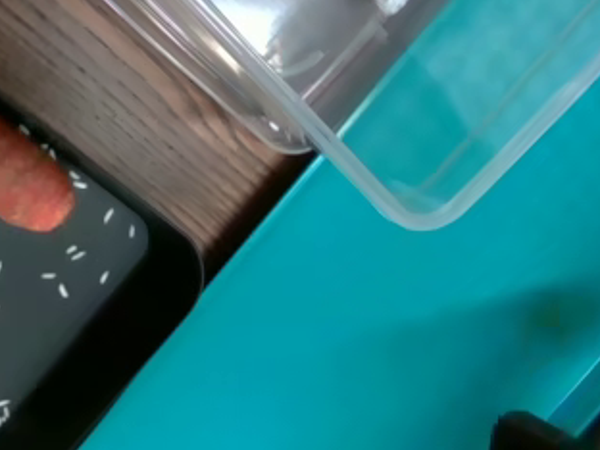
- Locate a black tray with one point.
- (135,252)
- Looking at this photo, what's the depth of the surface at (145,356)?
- 26.5 cm.
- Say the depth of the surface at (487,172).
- 19.9 cm.
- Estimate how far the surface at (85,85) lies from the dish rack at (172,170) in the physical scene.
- No dish rack in view, so I can't say.
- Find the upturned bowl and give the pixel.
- I can't answer that: there isn't an upturned bowl in the photo.
